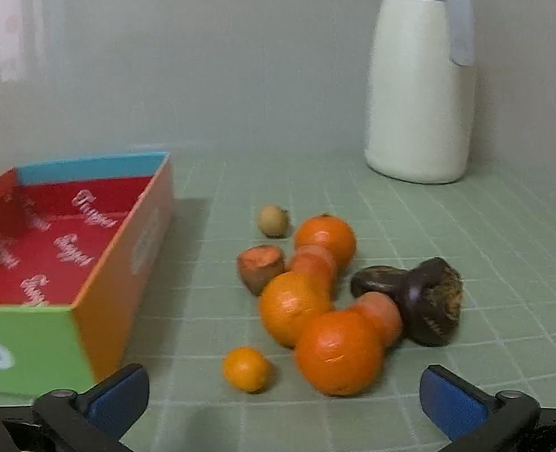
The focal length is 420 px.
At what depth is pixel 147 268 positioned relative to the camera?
0.28 m

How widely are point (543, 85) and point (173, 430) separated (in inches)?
26.46

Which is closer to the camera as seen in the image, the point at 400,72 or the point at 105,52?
the point at 400,72

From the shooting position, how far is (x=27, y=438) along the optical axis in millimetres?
77

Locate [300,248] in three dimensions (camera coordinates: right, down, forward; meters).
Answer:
(0.014, 0.014, 0.271)

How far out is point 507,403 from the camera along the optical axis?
0.08 m

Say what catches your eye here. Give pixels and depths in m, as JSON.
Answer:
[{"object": "small kumquat", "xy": [248, 368], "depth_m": 0.189}, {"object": "white thermos jug", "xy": [421, 75], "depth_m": 0.422}, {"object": "small tan fruit", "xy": [273, 220], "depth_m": 0.337}, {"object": "empty colourful cardboard box", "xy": [21, 267], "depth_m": 0.299}]

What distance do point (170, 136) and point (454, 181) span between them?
0.39 m

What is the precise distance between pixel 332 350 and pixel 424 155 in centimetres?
34.0

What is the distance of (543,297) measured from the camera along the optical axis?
0.26m

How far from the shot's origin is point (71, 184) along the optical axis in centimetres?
37.6

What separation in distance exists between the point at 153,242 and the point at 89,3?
428mm

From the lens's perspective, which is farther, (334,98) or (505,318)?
(334,98)

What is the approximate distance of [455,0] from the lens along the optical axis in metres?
0.35

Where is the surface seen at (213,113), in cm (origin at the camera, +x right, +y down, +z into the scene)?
(-8.9, -15.8, 57.0)

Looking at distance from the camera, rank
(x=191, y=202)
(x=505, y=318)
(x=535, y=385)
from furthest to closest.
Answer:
(x=191, y=202), (x=505, y=318), (x=535, y=385)

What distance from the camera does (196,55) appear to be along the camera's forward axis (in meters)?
0.54

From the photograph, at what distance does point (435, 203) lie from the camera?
419 mm
